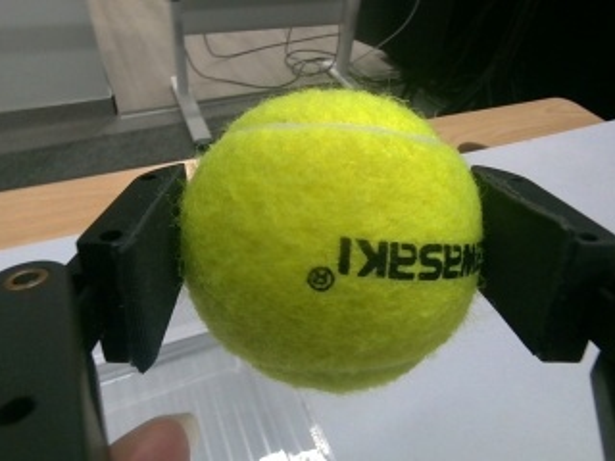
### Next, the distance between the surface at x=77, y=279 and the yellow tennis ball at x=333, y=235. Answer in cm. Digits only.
4.9

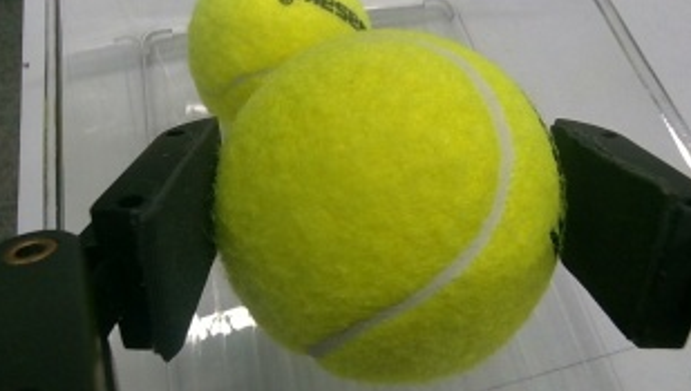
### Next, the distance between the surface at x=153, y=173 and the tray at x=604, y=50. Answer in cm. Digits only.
23.5

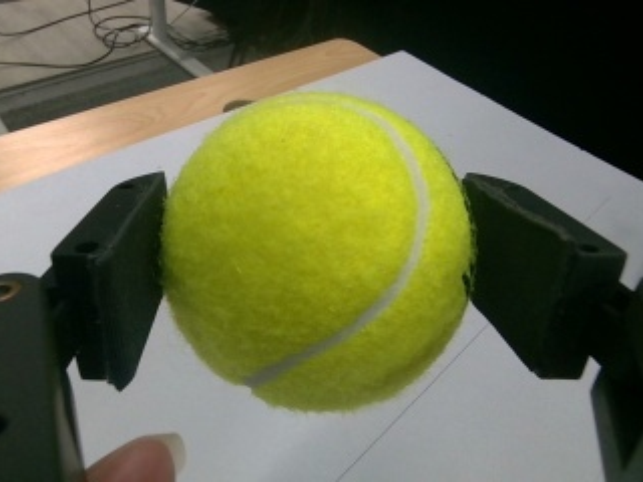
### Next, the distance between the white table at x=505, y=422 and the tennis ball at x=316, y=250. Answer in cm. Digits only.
23.6

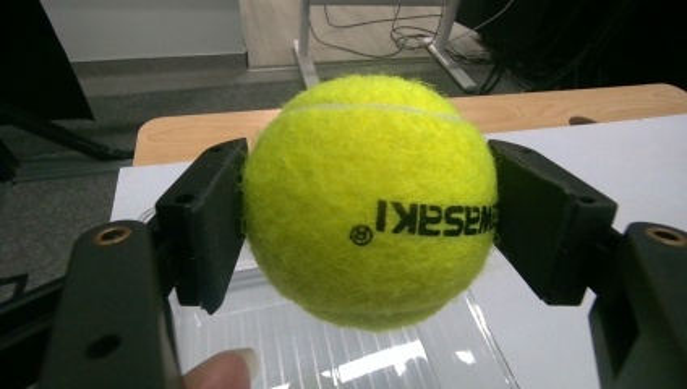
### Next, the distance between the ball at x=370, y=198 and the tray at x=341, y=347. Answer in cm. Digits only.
17.2

